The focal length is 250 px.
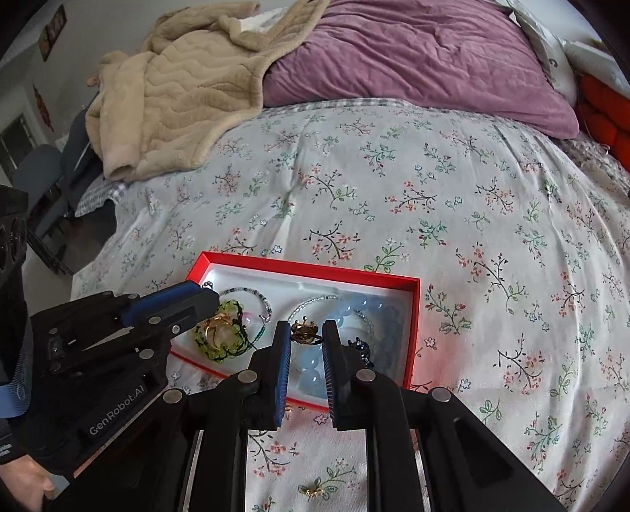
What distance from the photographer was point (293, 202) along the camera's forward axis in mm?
302

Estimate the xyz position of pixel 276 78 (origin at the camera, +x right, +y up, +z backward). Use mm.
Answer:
(-88, 429, -478)

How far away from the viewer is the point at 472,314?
0.17m

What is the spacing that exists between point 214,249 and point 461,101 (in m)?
0.54

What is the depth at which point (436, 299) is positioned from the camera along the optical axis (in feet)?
0.64

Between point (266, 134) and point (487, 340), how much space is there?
0.42 m

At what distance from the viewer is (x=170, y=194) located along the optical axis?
41.1 centimetres

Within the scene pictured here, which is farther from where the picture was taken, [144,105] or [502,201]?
[144,105]

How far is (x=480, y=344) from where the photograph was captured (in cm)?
15.6

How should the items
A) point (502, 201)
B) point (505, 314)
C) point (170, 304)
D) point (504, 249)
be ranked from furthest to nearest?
point (502, 201)
point (504, 249)
point (505, 314)
point (170, 304)

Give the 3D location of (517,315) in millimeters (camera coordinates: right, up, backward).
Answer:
(180, -50, -160)

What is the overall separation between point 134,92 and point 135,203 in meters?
0.40

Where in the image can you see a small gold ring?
(304, 332)

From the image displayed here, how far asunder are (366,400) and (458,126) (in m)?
0.40

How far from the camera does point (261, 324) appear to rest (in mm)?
174

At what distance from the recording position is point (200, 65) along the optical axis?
52.2cm

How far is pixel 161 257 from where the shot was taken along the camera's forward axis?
0.30 metres

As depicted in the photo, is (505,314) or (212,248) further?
(212,248)
